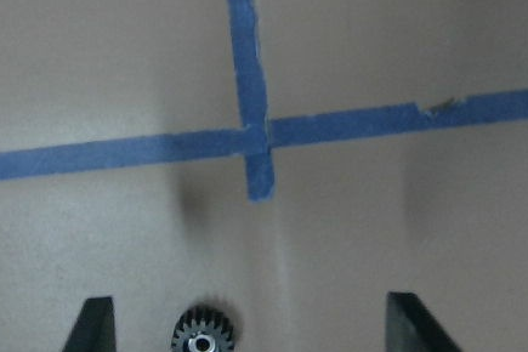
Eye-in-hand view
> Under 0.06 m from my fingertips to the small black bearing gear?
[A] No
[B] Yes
[B]
